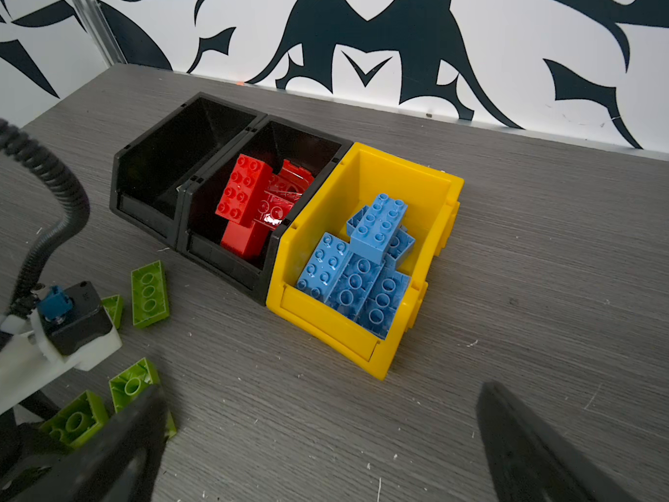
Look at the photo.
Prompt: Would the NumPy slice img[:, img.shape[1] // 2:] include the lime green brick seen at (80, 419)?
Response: no

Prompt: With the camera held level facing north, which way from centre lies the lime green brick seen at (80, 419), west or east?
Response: west

